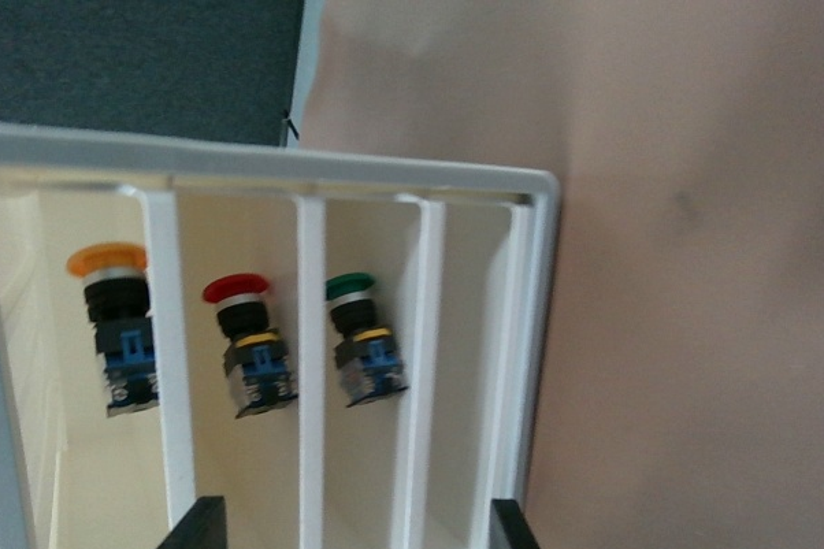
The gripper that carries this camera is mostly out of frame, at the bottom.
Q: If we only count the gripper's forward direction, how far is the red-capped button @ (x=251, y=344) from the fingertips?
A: approximately 0.129 m
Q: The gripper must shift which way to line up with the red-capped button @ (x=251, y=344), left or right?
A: left
